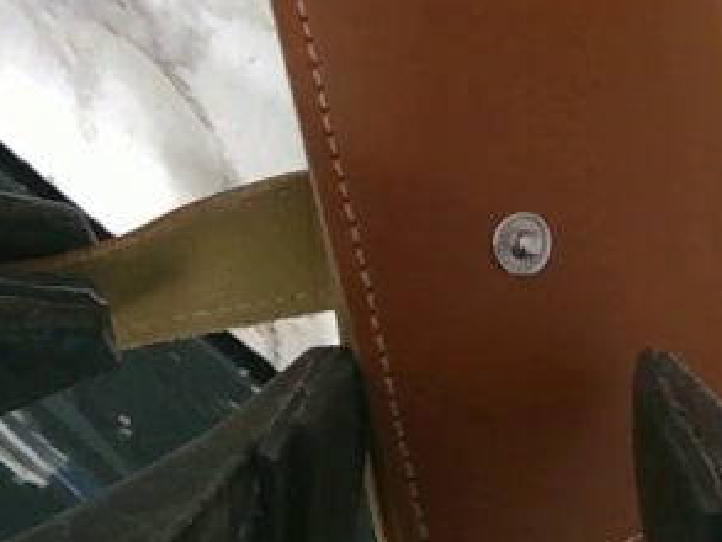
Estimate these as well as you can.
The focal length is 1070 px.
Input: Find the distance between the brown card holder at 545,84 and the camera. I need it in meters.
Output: ~0.150 m.
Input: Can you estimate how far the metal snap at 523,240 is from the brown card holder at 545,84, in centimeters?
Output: ~2.2 cm.
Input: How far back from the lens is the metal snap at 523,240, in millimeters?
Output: ~151 mm.
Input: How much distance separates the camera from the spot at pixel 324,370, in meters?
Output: ~0.135 m.
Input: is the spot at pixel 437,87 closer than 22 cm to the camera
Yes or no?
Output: Yes.
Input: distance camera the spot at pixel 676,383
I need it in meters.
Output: ~0.122 m.
